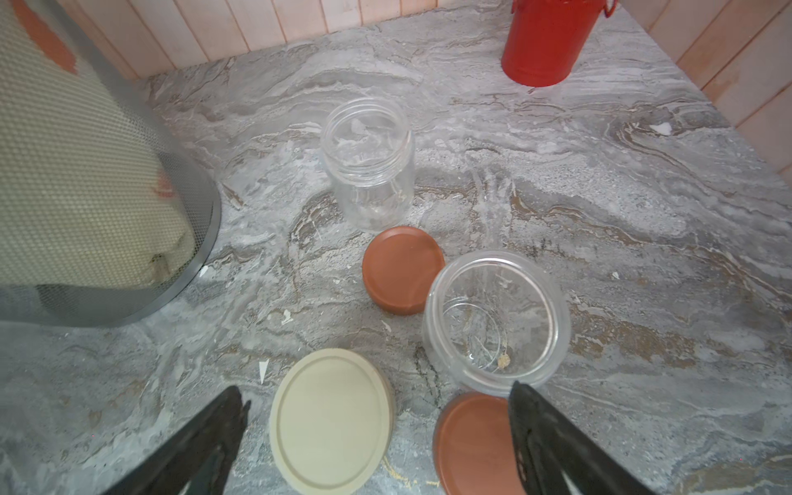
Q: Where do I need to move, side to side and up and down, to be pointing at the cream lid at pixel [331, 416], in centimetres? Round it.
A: Left 3 centimetres, down 9 centimetres.
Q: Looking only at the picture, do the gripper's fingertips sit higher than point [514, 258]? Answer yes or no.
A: No.
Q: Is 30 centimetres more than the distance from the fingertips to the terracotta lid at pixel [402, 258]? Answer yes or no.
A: Yes.
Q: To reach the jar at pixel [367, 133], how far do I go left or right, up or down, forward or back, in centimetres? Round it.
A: Left 1 centimetre, up 6 centimetres, forward 20 centimetres.
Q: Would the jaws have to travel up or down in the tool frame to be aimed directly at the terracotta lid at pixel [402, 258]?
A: It's down in the gripper's frame.
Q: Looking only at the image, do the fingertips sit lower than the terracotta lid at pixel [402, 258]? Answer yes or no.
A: Yes.
